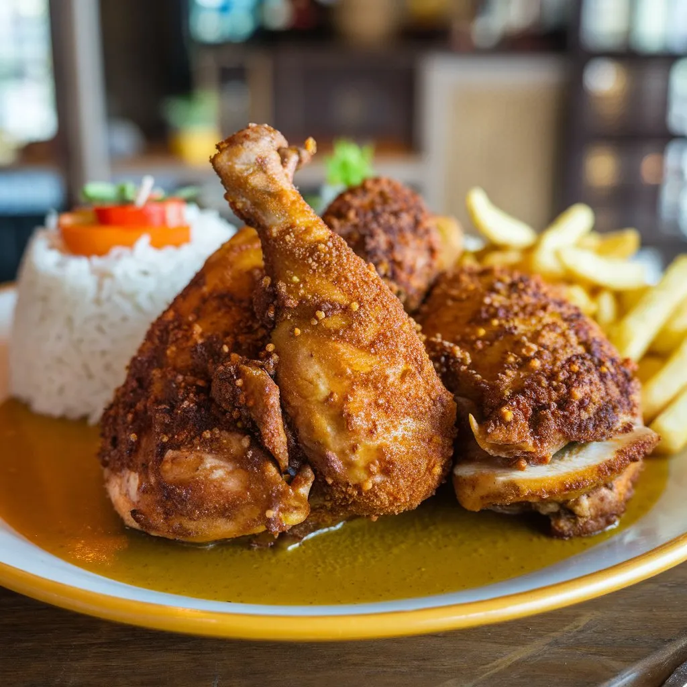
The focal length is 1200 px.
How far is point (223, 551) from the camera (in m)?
0.352
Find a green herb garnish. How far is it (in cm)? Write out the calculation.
Location: (127, 192)
Edge pixels: (81, 192), (198, 194)
Apparent span = sqrt((198 - 81)^2 + (194 - 192)^2) = 117 px
Physical span ≈ 4.8 cm
Depth = focal length * physical span / apparent span = 1200 * 4.8 / 117 = 49.2 cm
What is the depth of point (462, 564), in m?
0.348
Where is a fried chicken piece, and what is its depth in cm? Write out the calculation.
Location: (338, 345)
Edge pixels: (245, 131), (409, 507)
Apparent span = sqrt((409 - 245)^2 + (507 - 131)^2) = 410 px
Physical span ≈ 11.8 cm
Depth = focal length * physical span / apparent span = 1200 * 11.8 / 410 = 34.5 cm
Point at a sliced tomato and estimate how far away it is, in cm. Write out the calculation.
Location: (114, 235)
Edge pixels: (60, 233), (190, 237)
Apparent span = sqrt((190 - 60)^2 + (237 - 233)^2) = 130 px
Physical span ≈ 5.1 cm
Depth = focal length * physical span / apparent span = 1200 * 5.1 / 130 = 47.1 cm
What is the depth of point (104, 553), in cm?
34.9
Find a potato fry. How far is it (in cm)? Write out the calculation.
Location: (602, 269)
Edge pixels: (559, 256), (646, 281)
Apparent span = sqrt((646 - 559)^2 + (281 - 256)^2) = 91 px
Physical span ≈ 3.4 cm
Depth = focal length * physical span / apparent span = 1200 * 3.4 / 91 = 44.8 cm
